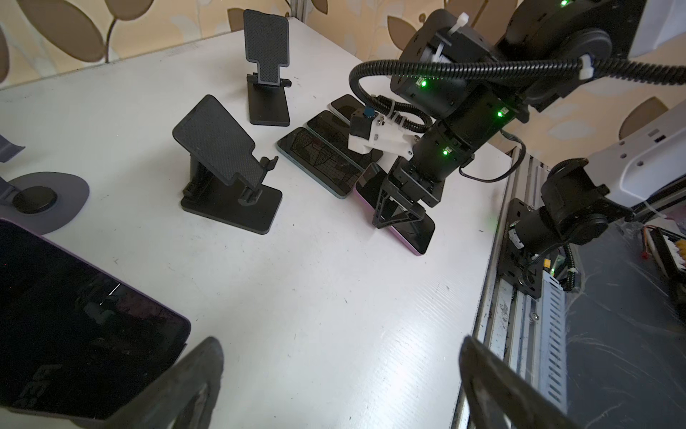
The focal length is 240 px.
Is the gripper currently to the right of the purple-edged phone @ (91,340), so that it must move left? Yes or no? yes
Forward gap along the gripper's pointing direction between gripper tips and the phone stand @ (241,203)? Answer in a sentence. Depth-wise, along the approach, the phone stand @ (241,203) lies in front of the fingers by 0.188 m.
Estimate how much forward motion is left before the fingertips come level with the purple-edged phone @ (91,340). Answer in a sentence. Moving straight along its axis, the tool tip reaches the level of the purple-edged phone @ (91,340) after 0.046 m.
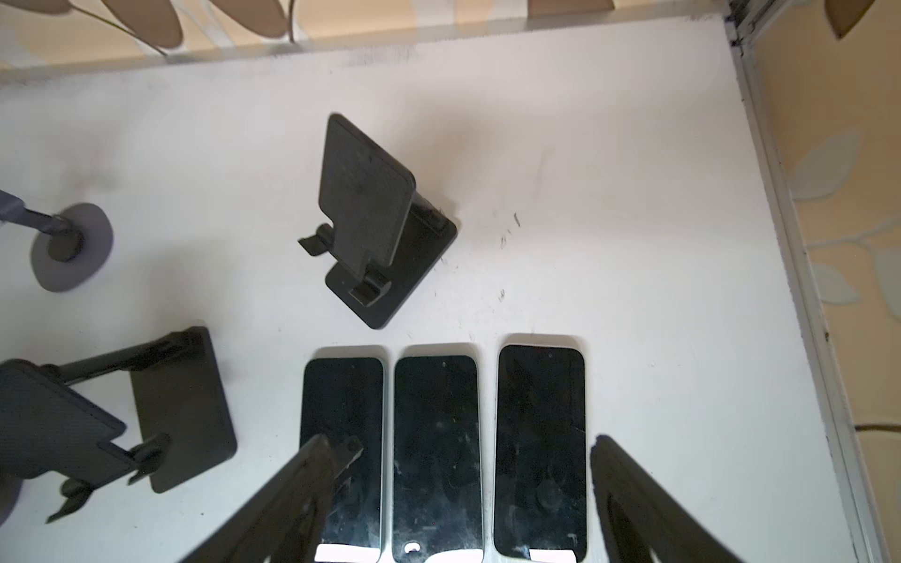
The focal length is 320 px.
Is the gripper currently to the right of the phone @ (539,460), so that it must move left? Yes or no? no
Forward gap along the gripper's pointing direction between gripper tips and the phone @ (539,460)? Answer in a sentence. Depth-wise, along the approach, the phone @ (539,460) lies in front of the fingers by 0.098 m.
